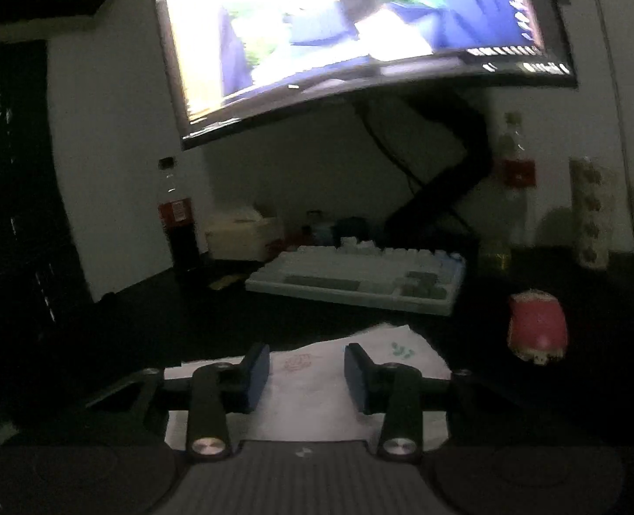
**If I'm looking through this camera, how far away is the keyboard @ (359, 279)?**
About 16.8 inches.

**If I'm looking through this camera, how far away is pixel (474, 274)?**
About 17.2 inches.

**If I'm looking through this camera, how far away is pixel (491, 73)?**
About 10.7 inches.

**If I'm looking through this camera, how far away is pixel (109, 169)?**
About 44.0 inches.

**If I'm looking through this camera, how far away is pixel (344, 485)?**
About 1.7 inches.

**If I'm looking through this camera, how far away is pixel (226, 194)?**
About 33.7 inches.

